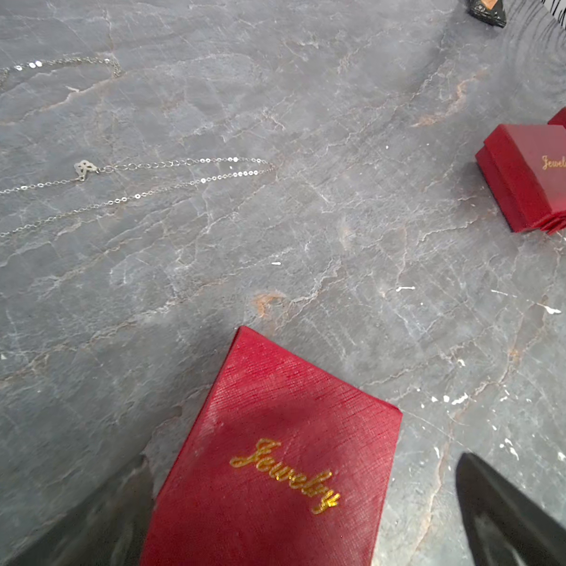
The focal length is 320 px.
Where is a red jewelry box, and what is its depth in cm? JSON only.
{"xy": [276, 486], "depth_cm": 12.2}
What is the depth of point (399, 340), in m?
0.203
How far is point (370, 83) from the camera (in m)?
0.297
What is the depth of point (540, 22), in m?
0.482
